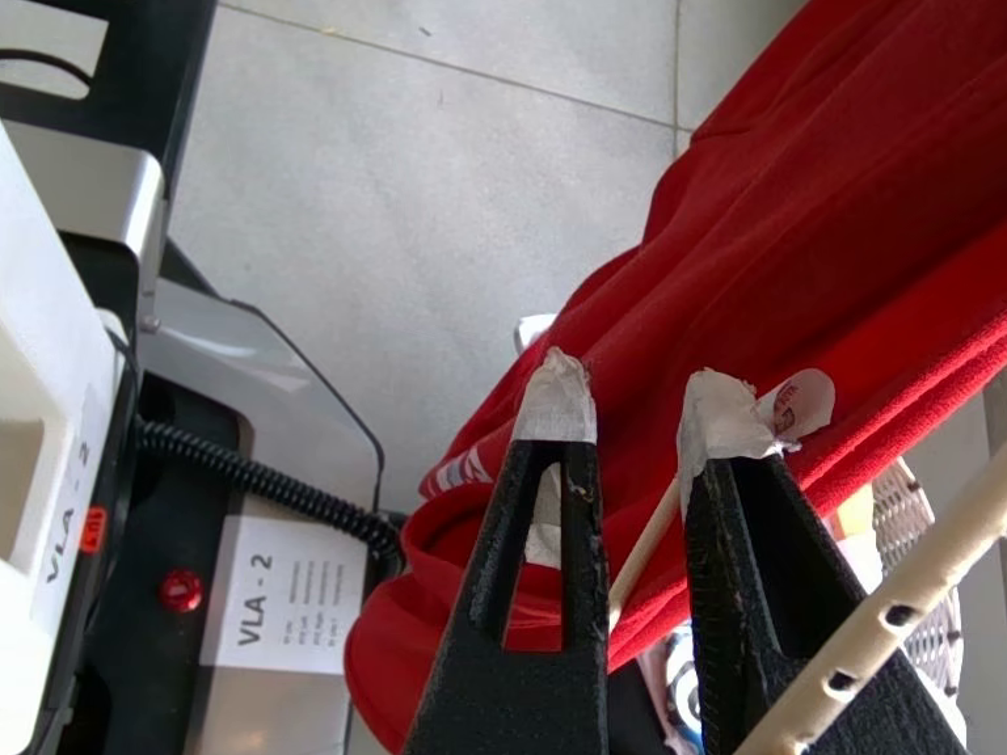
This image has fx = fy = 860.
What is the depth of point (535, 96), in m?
1.112
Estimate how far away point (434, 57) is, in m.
1.090
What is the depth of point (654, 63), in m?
1.187
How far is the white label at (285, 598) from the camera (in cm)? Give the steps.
Real span ≈ 10.2 cm
Endpoints: (274, 670), (299, 521)
Span in the image = √((299 - 274)² + (670 - 521)²) = 151 px
Distance = focal length · real span / span in the image = 860 · 10.2 / 151 = 58.1 cm
